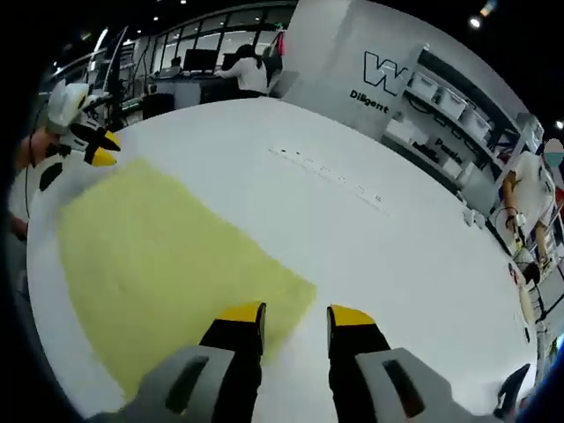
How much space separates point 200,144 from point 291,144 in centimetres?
21.7

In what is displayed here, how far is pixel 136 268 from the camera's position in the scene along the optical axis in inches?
5.43

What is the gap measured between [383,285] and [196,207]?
0.855ft

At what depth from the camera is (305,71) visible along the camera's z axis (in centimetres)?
187.8

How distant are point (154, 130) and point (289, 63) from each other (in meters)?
2.428

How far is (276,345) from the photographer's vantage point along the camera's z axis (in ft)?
0.446

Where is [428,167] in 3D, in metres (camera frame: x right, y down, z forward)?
(1.712, -0.658, 1.812)

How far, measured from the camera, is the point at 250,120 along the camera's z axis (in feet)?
1.670

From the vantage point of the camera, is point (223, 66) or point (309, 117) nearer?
point (309, 117)

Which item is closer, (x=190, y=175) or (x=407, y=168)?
(x=190, y=175)

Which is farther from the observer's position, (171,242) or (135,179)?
(135,179)

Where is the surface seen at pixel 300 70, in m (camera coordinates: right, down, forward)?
(0.118, -1.988, 1.873)

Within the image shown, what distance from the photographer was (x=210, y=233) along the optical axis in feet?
0.644

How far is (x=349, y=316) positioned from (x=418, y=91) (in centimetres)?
211.0

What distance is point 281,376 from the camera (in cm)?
11.6

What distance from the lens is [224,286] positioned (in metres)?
0.159

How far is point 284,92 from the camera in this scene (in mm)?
1667
